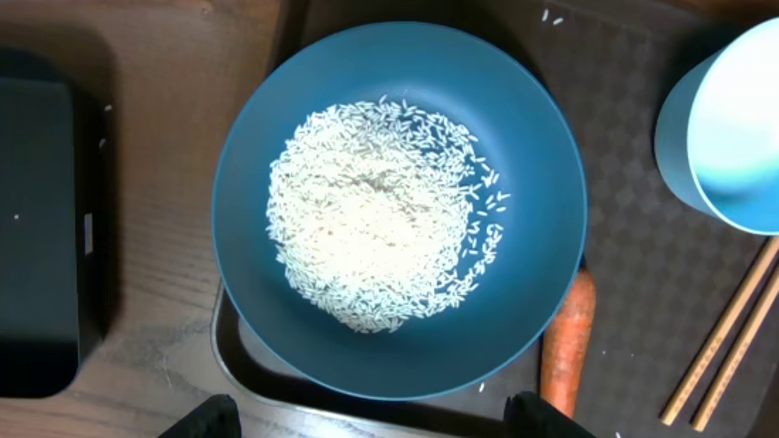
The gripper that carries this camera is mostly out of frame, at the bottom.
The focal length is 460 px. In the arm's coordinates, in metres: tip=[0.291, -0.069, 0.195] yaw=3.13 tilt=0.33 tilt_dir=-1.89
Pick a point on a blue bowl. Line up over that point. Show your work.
Blue bowl: at (422, 63)
Spot straight below the gripper: (340, 261)
Offset right in the image ≈ 0.046 m
Offset up in the image ≈ 0.116 m
Image right, in the arm's axes = (cos(yaw), sin(yaw)) = (cos(3.13), sin(3.13)) = (-1.000, 0.012)
Image up, in the arm's axes = (-sin(yaw), cos(yaw)) = (-0.012, -1.000)
Move = offset right × image right + offset up × image up = 0.046 × (-1.000, 0.012) + 0.116 × (-0.012, -1.000) = (-0.047, -0.115) m
Target = tip + move = (0.291, -0.069) + (-0.047, -0.115) = (0.244, -0.184) m
Length of the move = √((-0.047)² + (-0.115)²) = 0.124 m
Lined up to begin with (within 0.02 m)? 0.124 ≥ 0.02, so no
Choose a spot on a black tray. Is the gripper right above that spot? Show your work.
Black tray: at (669, 258)
Spot straight below the gripper: (340, 261)
Offset right in the image ≈ 0.223 m
Offset up in the image ≈ 0.001 m
Image right, in the arm's axes = (cos(yaw), sin(yaw)) = (cos(3.13), sin(3.13)) = (-1.000, 0.012)
Image up, in the arm's axes = (-sin(yaw), cos(yaw)) = (-0.012, -1.000)
Move = offset right × image right + offset up × image up = 0.223 × (-1.000, 0.012) + 0.001 × (-0.012, -1.000) = (-0.223, 0.002) m
Target = tip + move = (0.291, -0.069) + (-0.223, 0.002) = (0.068, -0.067) m
Length of the move = √((-0.223)² + 0.002²) = 0.223 m
Lined up (within 0.02 m)? 0.223 ≥ 0.02, so no
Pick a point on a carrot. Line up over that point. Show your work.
Carrot: at (566, 333)
Spot straight below the gripper: (340, 261)
Offset right in the image ≈ 0.143 m
Offset up in the image ≈ -0.044 m
Image right, in the arm's axes = (cos(yaw), sin(yaw)) = (cos(3.13), sin(3.13)) = (-1.000, 0.012)
Image up, in the arm's axes = (-sin(yaw), cos(yaw)) = (-0.012, -1.000)
Move = offset right × image right + offset up × image up = 0.143 × (-1.000, 0.012) + (-0.044) × (-0.012, -1.000) = (-0.142, 0.046) m
Target = tip + move = (0.291, -0.069) + (-0.142, 0.046) = (0.149, -0.023) m
Length of the move = √((-0.142)² + 0.046²) = 0.149 m
Lined up to begin with (within 0.02 m)? 0.149 ≥ 0.02, so no
